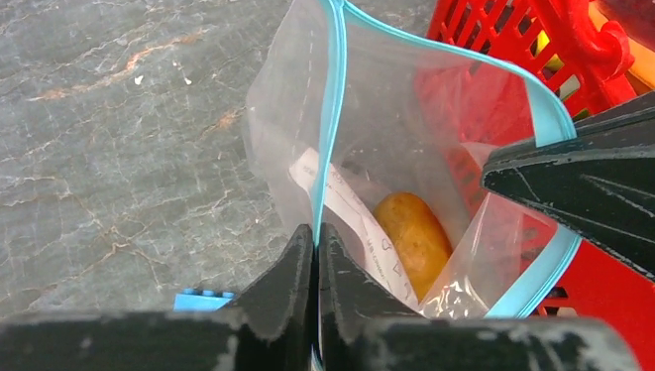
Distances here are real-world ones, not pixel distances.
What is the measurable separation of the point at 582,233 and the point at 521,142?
41 millimetres

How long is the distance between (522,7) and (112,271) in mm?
359

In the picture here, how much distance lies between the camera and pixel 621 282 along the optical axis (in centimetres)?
22.9

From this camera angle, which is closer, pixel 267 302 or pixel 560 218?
pixel 267 302

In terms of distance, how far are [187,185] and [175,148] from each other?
38mm

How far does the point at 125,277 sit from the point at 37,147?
148 millimetres

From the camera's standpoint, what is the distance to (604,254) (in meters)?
0.236

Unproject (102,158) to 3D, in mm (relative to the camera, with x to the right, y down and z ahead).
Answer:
(-207, -25, 388)

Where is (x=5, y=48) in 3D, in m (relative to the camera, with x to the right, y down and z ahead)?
(-0.315, -0.134, 0.408)

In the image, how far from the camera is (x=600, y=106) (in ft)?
0.643

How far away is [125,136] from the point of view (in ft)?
1.302

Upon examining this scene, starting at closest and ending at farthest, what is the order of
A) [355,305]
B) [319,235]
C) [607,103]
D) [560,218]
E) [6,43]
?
1. [355,305]
2. [319,235]
3. [560,218]
4. [607,103]
5. [6,43]

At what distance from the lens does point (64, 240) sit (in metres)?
0.364

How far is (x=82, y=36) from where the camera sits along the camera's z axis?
0.421 m

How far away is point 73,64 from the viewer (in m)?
0.412

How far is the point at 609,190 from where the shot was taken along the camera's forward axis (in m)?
0.141

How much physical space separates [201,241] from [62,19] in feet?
0.892

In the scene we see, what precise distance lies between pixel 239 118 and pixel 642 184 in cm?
34.3

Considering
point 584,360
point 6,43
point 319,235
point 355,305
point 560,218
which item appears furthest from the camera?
point 6,43

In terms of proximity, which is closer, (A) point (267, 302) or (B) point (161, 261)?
(A) point (267, 302)

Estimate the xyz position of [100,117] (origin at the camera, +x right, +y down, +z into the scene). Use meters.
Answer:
(-0.215, -0.064, 0.399)

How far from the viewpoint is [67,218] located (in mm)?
370

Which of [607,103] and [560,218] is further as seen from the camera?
[607,103]
